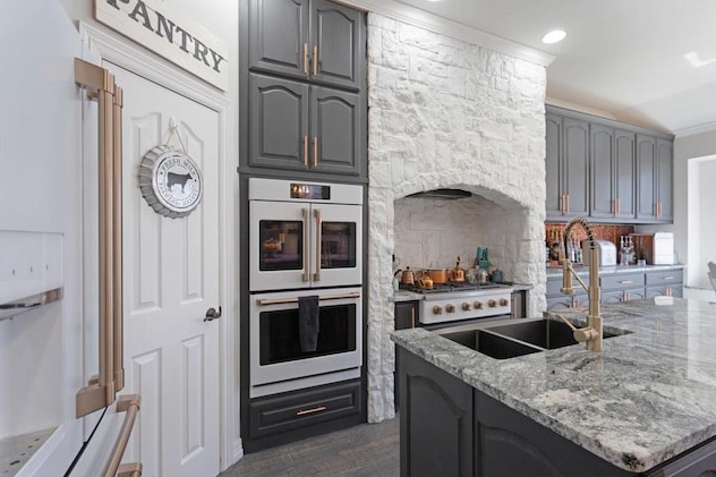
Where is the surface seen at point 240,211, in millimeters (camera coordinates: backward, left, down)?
(-2255, 738, -172)

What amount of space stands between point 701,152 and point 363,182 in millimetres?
4891

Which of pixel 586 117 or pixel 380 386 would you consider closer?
pixel 380 386

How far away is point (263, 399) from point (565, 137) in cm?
396

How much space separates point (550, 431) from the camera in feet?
2.94

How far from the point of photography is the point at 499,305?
3245 millimetres

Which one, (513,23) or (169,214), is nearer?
(169,214)

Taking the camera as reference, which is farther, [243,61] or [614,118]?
[614,118]

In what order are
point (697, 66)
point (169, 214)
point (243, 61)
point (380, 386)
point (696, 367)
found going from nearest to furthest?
point (696, 367) < point (169, 214) < point (243, 61) < point (380, 386) < point (697, 66)

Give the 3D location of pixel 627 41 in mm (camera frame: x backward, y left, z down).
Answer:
(-3161, -2387, -1747)

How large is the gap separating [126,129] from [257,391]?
1.66 meters

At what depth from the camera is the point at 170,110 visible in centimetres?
177

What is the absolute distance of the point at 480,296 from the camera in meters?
3.14

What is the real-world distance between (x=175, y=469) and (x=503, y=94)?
3.70 meters

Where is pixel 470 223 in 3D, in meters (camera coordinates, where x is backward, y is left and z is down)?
(-3.85, -1.22, -0.16)

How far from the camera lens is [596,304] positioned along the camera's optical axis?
52.4 inches

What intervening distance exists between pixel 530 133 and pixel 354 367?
2.75 meters

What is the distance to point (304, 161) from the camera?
243 centimetres

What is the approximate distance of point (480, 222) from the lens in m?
3.90

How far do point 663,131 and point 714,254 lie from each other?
1755mm

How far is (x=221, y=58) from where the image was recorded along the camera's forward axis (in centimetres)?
208

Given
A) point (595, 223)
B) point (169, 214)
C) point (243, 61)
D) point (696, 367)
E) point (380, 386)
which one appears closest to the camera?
point (696, 367)

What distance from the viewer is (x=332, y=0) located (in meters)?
2.53
